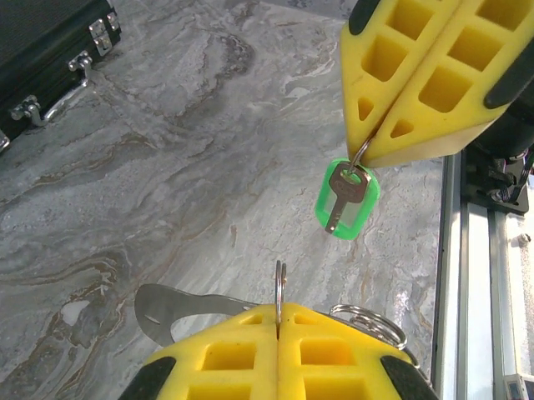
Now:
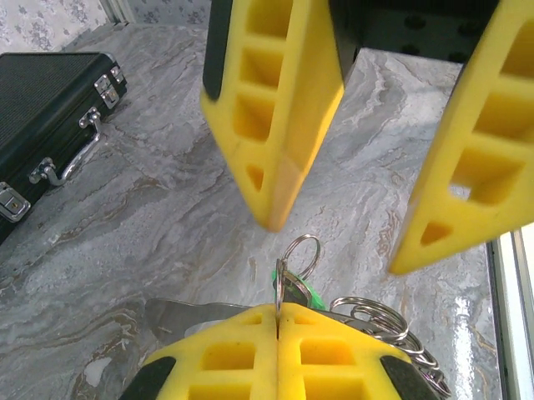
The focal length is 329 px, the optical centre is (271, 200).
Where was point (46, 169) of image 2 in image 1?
[30, 107]
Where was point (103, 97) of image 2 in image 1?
[97, 42]
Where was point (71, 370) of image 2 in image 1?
[47, 308]
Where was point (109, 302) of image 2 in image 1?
[90, 249]
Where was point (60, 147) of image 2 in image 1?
[46, 86]
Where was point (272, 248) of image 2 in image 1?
[253, 219]
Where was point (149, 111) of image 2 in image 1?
[142, 66]
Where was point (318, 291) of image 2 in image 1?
[291, 264]
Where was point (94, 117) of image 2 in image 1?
[85, 62]
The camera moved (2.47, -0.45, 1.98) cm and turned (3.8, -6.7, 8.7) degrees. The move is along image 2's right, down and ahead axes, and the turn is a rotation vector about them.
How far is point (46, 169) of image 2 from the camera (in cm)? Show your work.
Same point in image 1: (30, 107)
Lens distortion: small
With the camera's turn undone = (30, 107) rotated by (-3.8, 6.7, -8.7) degrees = (79, 167)
Shift in x = 79 - 46 = 33 px
Pixels from centre = 79 - 271 = -192 px
Depth = (focal length * move right - pixels from centre * move ahead) / shift = (329 * 2.47 - (-192) * 1.98) / 33 = (812.63 - (-380.16)) / 33 = 1192.79 / 33 = 36.1 cm
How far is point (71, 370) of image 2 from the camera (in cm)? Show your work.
Same point in image 1: (47, 308)
Lens distortion: small
With the camera's turn undone = (47, 308) rotated by (-3.8, 6.7, -8.7) degrees = (113, 353)
Shift in x = 113 - 71 = 42 px
Pixels from centre = 113 - 271 = -158 px
Depth = (focal length * move right - pixels from centre * move ahead) / shift = (329 * 2.47 - (-158) * 1.98) / 42 = (812.63 - (-312.84)) / 42 = 1125.47 / 42 = 26.8 cm
